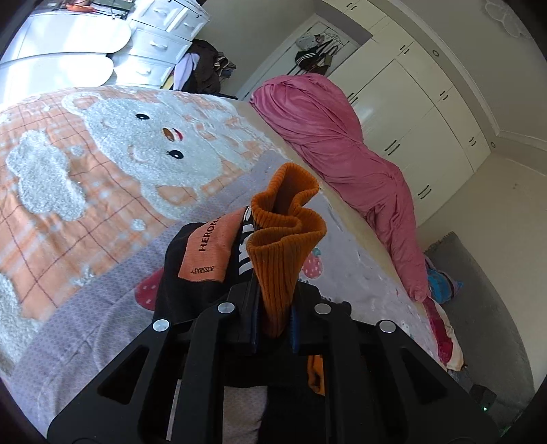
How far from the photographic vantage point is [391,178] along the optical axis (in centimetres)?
117.0

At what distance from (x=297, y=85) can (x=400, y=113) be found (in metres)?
1.846

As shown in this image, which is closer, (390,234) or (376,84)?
(390,234)

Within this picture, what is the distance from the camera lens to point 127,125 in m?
0.276

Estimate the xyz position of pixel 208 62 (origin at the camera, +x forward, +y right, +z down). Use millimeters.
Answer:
(1240, -495, -1196)

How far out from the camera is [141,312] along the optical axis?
0.481 feet

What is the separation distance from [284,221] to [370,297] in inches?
21.59

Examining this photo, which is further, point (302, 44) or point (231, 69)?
point (302, 44)

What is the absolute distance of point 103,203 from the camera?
184 millimetres

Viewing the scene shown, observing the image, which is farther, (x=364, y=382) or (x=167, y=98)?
(x=167, y=98)

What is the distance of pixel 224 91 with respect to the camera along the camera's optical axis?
8.541 ft

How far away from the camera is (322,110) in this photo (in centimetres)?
108.5

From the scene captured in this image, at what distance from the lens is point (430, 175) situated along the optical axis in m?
2.272

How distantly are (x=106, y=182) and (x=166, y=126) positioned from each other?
0.220m

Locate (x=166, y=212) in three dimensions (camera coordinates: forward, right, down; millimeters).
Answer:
(247, -137, -7)

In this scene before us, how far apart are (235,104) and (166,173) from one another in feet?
2.606

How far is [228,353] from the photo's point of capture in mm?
61

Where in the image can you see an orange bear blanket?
(85,171)
